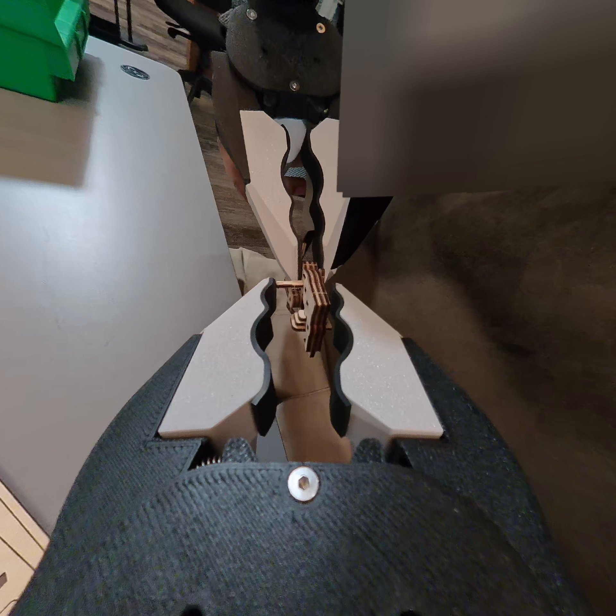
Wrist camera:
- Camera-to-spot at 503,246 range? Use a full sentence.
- The depth at the spot at 503,246 is 196 millimetres.
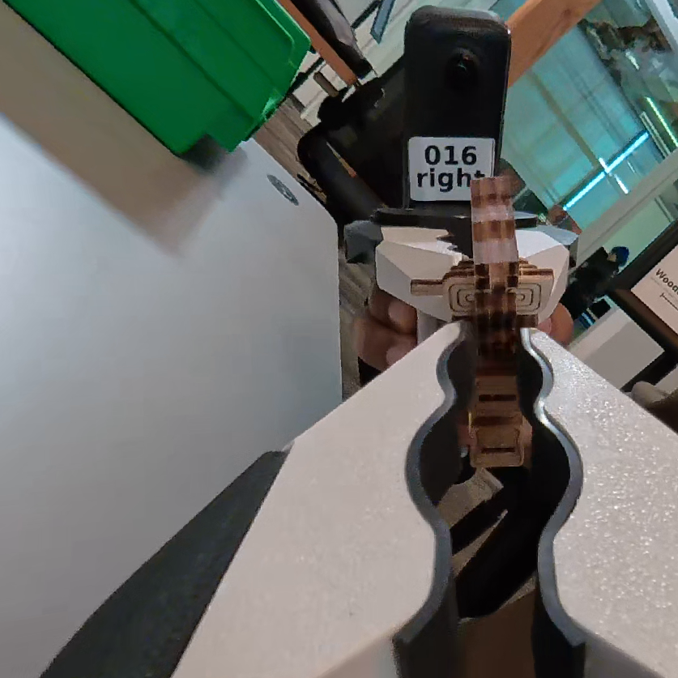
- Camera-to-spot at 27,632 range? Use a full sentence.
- The depth at the spot at 27,632 is 149 millimetres.
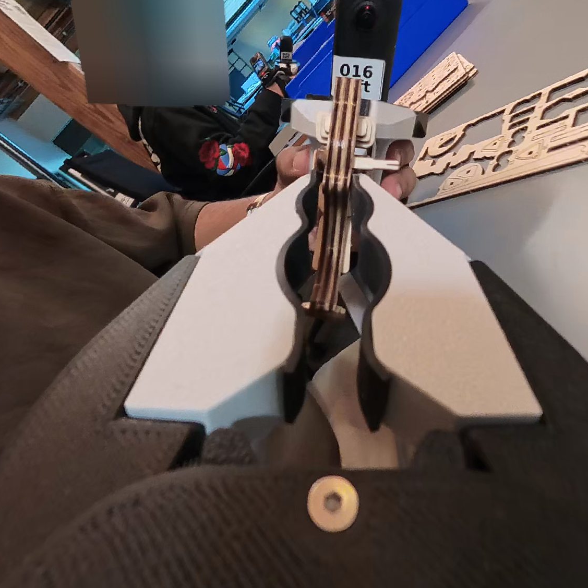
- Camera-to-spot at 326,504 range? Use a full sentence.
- The depth at the spot at 326,504 is 58 millimetres.
